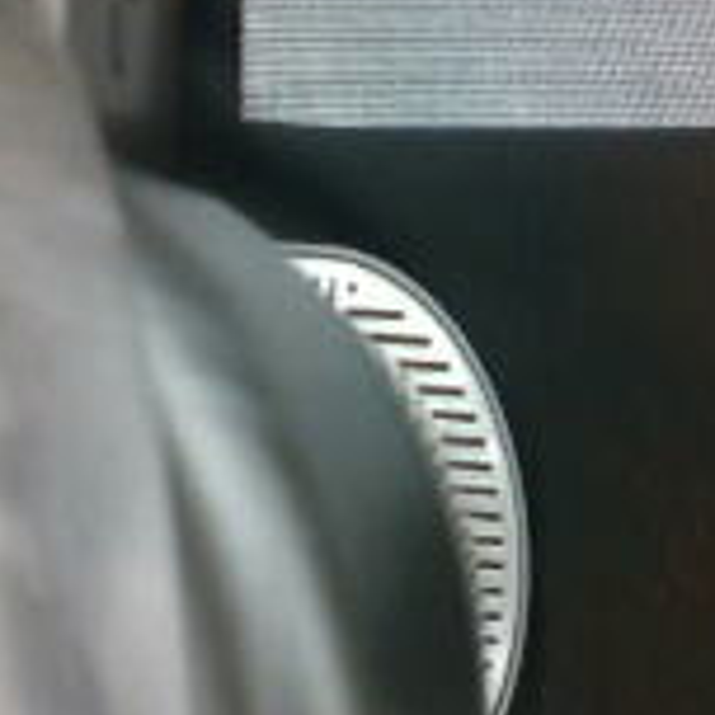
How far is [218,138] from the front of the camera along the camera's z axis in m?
0.435

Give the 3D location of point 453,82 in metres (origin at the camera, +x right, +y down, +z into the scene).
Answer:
(0.036, -0.069, 0.431)

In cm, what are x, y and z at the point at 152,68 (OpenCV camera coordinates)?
(-6.7, -6.4, 38.8)

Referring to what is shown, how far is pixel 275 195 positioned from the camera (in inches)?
17.04

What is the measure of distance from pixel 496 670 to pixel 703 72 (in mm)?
165

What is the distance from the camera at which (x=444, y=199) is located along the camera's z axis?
0.429 metres

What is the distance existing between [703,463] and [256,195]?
178 millimetres

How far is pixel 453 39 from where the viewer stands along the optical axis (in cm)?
43.2

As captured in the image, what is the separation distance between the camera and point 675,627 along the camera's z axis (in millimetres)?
417

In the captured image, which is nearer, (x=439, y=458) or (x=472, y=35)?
(x=439, y=458)

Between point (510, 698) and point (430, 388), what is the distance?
0.084m

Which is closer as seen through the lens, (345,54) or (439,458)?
(439,458)

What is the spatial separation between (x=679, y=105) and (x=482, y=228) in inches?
3.09

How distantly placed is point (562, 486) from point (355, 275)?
9.3 cm

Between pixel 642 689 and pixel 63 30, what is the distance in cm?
25.2

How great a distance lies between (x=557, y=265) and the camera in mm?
425

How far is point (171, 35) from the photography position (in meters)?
0.413

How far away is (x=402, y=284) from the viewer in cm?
40.7

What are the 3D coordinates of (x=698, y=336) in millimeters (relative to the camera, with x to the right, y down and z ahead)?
(125, -5, 419)

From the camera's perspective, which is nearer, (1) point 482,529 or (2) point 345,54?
(1) point 482,529

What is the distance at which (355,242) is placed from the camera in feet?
1.412
